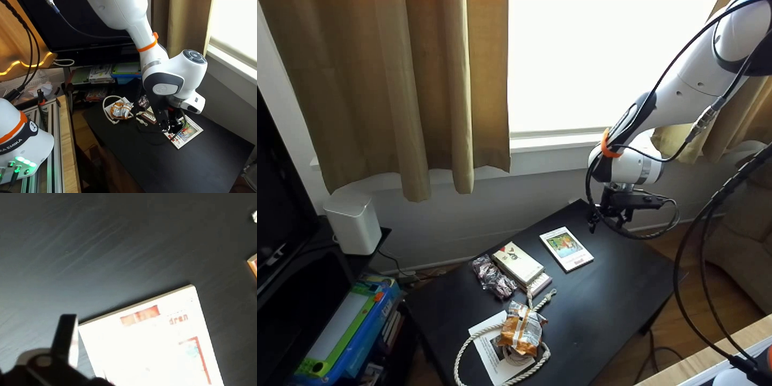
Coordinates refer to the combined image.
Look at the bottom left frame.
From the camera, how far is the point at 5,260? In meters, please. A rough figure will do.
Around 0.35 m.
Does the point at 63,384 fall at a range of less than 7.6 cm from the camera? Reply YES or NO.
NO.
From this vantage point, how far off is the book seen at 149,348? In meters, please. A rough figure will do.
Around 0.39 m.
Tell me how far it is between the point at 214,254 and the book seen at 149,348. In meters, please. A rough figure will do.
Around 0.13 m.
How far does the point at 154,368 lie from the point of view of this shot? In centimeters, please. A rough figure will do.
Around 40 cm.
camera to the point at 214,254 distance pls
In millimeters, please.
Around 390 mm.
